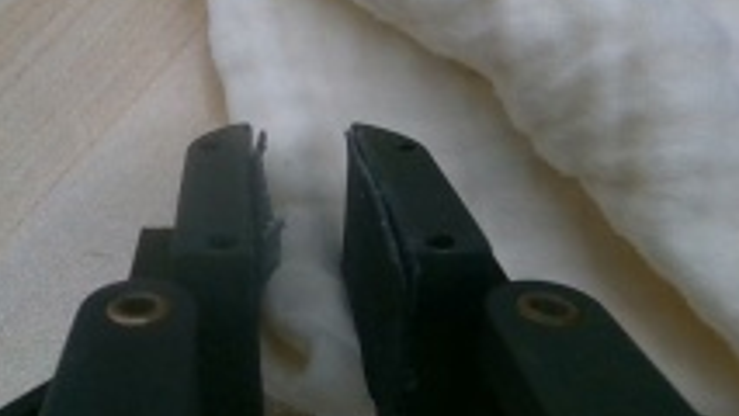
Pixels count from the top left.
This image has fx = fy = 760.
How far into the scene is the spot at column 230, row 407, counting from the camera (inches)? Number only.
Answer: 2.9
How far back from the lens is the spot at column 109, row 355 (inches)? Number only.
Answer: 2.4
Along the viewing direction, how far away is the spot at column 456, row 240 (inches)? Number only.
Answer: 3.0
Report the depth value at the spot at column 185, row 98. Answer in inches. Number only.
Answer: 4.7
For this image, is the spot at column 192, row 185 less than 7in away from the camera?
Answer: Yes
